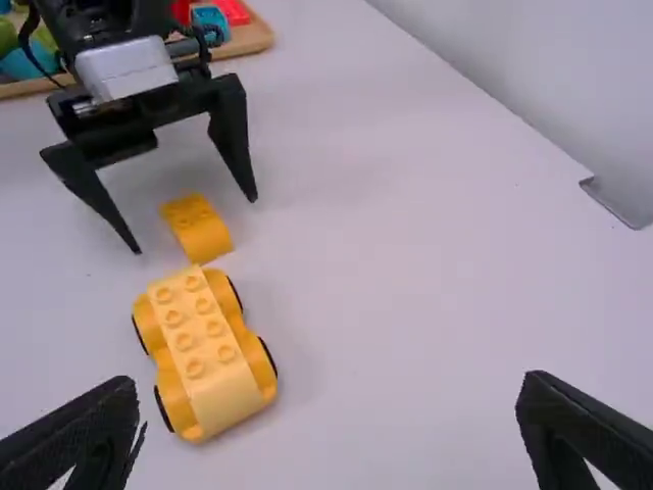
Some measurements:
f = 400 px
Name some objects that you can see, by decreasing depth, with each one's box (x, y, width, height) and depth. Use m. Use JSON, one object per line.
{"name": "wooden tray", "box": [0, 2, 274, 98], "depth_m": 0.504}
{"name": "blue toy block", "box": [192, 5, 40, 40], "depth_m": 0.480}
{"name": "orange toy block", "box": [160, 193, 74, 71], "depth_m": 0.283}
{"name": "yellow toy car", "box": [133, 265, 145, 177], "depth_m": 0.196}

